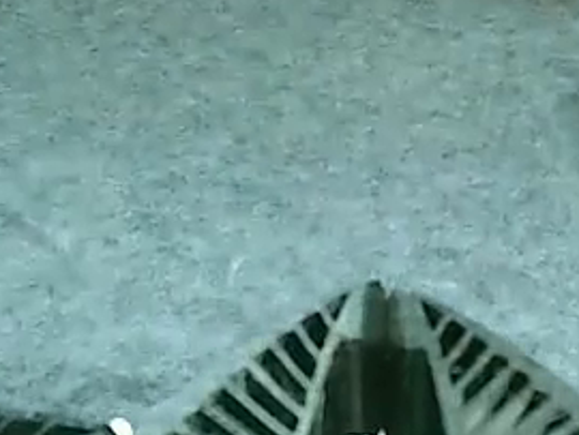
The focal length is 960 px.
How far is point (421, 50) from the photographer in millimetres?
356

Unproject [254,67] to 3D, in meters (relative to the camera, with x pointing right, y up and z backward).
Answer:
(-0.013, 0.055, -0.357)

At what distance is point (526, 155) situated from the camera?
12.14 inches

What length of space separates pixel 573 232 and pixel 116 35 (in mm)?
191

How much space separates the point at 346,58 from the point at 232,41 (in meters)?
0.045

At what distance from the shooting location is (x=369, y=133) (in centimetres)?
32.4

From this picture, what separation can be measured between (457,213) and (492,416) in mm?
199

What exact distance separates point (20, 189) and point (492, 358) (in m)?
0.241

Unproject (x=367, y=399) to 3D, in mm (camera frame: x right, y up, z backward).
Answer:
(9, -21, -113)

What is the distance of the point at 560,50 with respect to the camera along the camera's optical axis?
1.140ft

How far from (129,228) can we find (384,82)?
0.336 ft

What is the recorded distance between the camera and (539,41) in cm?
35.2

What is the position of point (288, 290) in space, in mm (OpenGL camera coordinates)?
(0, -20, -280)

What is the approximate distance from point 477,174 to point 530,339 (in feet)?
0.219

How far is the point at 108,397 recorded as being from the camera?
26.3 cm

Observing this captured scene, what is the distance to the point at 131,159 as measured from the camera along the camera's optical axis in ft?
1.069

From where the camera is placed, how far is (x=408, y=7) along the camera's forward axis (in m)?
0.377

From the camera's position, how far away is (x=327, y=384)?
0.352 ft
